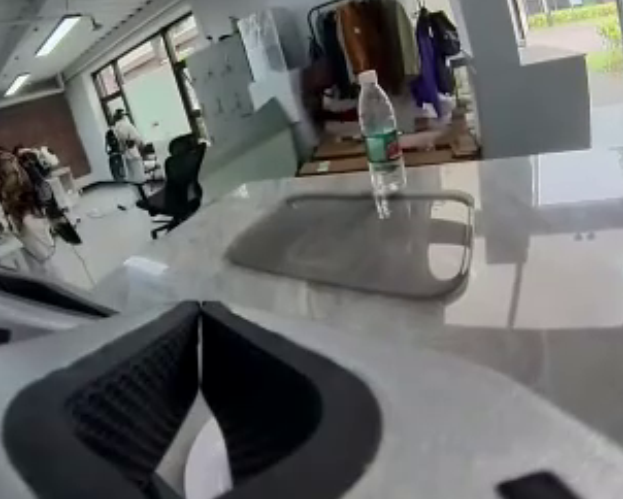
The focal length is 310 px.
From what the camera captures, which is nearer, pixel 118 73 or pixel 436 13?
pixel 436 13

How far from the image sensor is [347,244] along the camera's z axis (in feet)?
1.62

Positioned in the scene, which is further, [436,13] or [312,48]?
[312,48]

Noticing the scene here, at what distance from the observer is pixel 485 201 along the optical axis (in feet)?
1.66

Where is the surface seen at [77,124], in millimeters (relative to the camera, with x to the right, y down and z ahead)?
(-3899, -1929, 3922)

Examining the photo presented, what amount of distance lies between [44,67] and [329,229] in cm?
542.3

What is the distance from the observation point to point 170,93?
382.7cm

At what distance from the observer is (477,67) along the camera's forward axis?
4.617 feet

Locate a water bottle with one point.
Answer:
(376, 137)

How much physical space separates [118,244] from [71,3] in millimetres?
2782

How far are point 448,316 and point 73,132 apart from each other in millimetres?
5793

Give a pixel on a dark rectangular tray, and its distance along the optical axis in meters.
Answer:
(351,240), 0.500 meters

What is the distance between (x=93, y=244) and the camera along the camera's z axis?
289.7cm

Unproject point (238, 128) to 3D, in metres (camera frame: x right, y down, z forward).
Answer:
(-0.746, -1.279, 3.116)

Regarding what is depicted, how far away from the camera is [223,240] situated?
58.0 centimetres

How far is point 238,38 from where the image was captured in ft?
8.39

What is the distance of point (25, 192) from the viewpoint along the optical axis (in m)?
1.47

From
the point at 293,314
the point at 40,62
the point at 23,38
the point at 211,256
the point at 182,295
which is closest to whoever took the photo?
the point at 293,314

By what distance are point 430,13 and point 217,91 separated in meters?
2.25
